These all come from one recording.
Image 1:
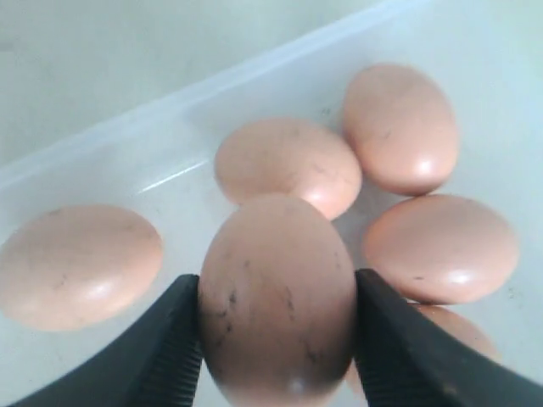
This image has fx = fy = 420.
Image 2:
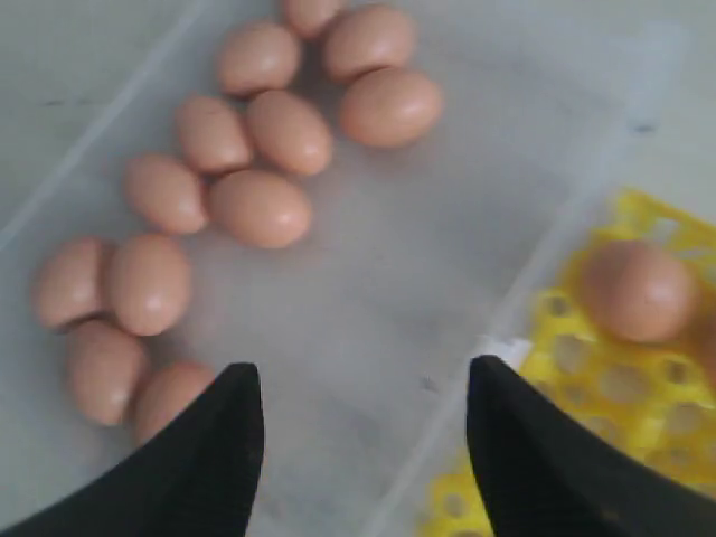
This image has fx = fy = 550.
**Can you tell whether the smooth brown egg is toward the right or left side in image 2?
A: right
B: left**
B

